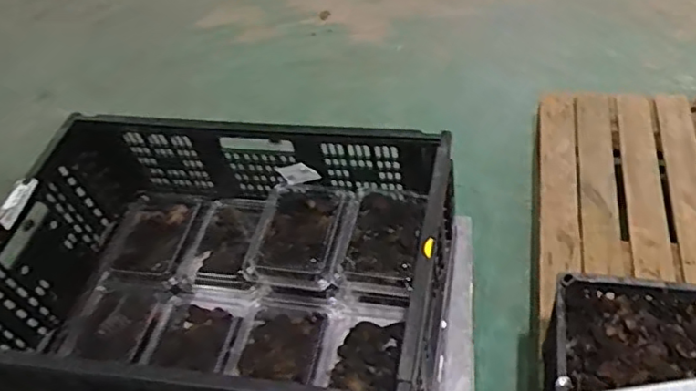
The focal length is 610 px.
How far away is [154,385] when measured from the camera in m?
0.69

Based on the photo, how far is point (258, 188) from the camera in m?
1.02

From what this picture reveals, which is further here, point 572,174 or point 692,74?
point 692,74

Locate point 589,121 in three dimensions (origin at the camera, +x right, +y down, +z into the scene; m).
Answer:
(0.684, -0.209, 1.645)

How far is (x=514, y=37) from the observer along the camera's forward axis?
2122 millimetres

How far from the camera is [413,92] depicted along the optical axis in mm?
2229

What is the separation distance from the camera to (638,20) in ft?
6.52

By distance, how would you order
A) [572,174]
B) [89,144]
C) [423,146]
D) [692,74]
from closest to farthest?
[423,146]
[89,144]
[572,174]
[692,74]

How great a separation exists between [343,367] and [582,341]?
0.47 m

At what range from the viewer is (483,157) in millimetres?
1812

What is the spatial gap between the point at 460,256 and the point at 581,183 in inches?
27.01

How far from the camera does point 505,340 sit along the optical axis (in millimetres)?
1536

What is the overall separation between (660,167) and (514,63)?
0.73m

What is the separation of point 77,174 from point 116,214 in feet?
0.39

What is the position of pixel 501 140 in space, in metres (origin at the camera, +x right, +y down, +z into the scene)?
(0.472, -0.168, 1.813)

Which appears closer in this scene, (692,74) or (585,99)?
(585,99)

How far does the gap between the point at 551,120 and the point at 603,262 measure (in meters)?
0.48

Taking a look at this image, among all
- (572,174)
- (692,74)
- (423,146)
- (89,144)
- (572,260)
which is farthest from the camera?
(692,74)

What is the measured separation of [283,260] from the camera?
882 mm

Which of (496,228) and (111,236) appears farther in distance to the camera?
(496,228)

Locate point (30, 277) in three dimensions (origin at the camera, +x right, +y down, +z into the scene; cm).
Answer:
(-45.1, 11.7, 92.6)

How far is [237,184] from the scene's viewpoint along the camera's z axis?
3.361ft

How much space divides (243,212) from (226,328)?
0.734ft
